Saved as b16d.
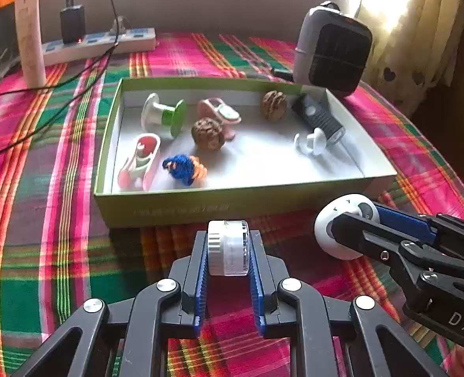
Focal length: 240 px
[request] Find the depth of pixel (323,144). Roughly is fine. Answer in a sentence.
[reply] The distance between the lens and pixel (323,144) is 9 inches.
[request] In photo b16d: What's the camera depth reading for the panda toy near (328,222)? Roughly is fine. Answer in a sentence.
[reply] The image puts the panda toy near (328,222) at a depth of 5 inches.
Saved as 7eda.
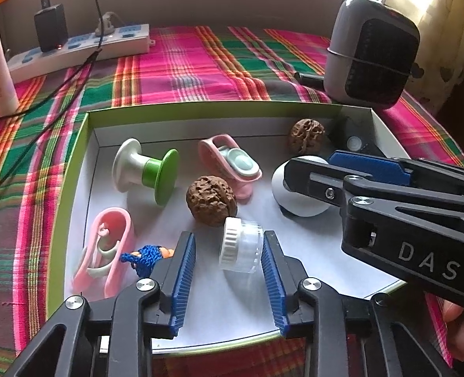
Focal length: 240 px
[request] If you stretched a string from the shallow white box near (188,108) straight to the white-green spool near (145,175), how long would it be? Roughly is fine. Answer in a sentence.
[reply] Measured in 3D, the distance from the shallow white box near (188,108) to the white-green spool near (145,175) is 2 inches.
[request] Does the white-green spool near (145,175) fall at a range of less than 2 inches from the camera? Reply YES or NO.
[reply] NO
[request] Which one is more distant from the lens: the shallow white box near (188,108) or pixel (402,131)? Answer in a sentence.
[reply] Between the shallow white box near (188,108) and pixel (402,131), the one lying at greater depth is pixel (402,131).
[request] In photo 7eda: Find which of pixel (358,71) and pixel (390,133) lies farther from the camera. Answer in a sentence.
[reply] Of pixel (358,71) and pixel (390,133), the more remote from the camera is pixel (358,71).
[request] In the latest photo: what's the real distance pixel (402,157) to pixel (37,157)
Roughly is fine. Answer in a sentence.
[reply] The straight-line distance between pixel (402,157) and pixel (37,157) is 12 inches.
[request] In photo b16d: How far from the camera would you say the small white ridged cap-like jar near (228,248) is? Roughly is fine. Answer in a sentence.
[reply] The distance from the camera to the small white ridged cap-like jar near (228,248) comes out to 4 inches.
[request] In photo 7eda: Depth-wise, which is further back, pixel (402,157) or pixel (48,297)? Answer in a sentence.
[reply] Of pixel (402,157) and pixel (48,297), the one with the larger depth is pixel (402,157).
